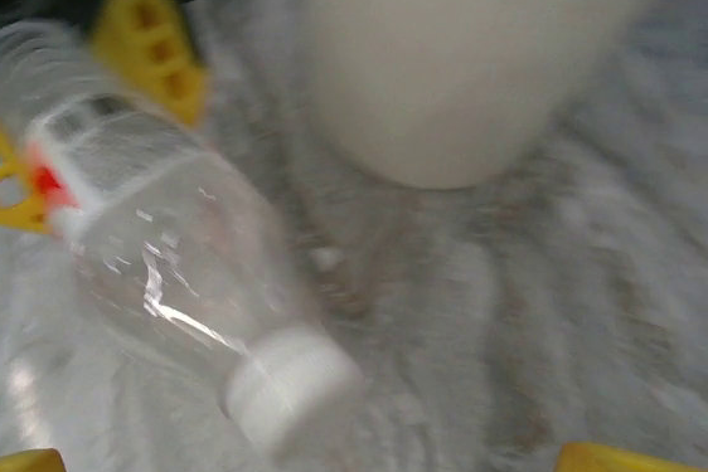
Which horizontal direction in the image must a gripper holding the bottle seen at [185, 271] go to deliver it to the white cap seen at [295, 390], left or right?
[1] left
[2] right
[2]
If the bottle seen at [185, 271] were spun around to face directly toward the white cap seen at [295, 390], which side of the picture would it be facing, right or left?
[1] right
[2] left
[1]
